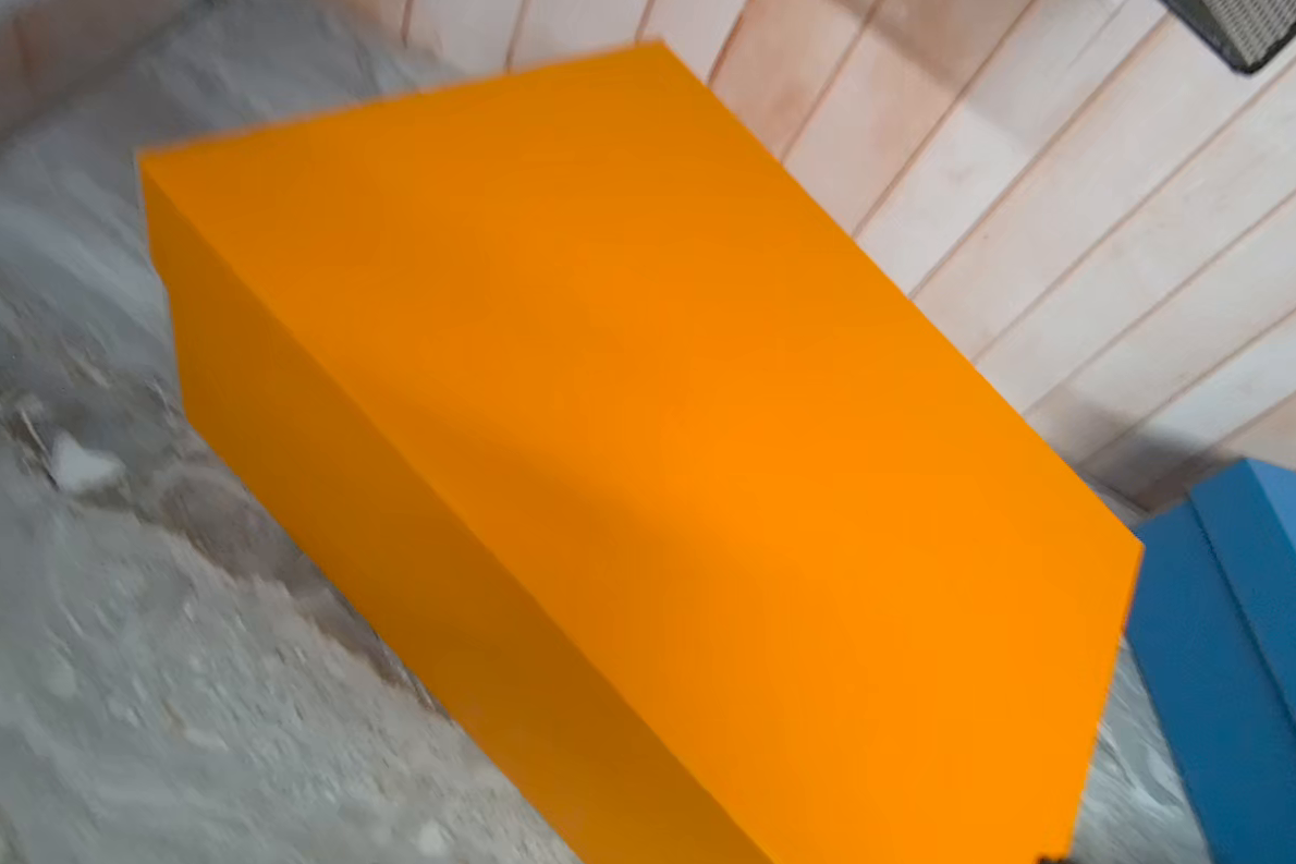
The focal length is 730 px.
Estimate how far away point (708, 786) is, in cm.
18.9
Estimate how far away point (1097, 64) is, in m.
0.415
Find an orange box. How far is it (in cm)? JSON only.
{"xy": [746, 577], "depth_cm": 22.3}
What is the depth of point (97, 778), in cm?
22.7
